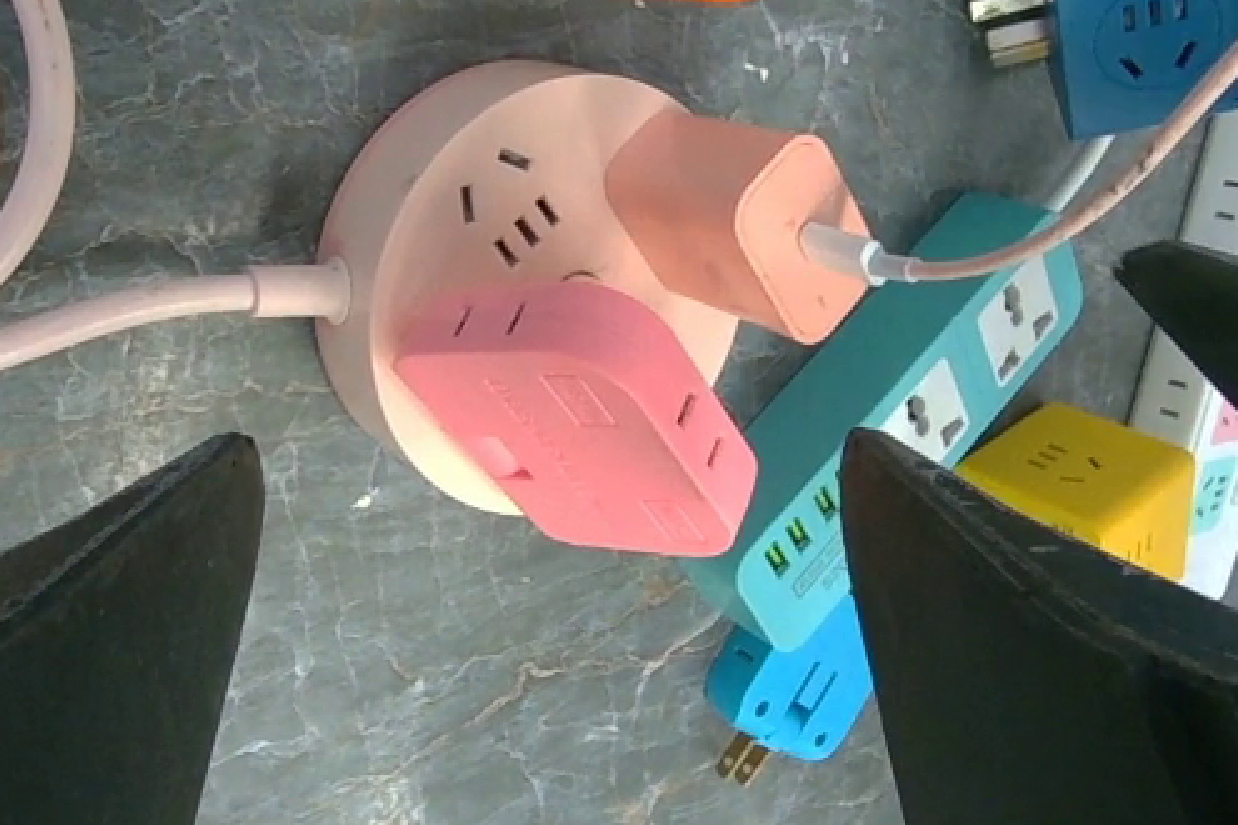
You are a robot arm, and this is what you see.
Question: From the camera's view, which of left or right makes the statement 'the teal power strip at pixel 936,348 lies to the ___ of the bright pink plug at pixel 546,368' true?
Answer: Right

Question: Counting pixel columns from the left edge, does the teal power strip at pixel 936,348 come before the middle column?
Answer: No

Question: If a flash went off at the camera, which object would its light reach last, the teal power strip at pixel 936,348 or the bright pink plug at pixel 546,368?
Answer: The teal power strip

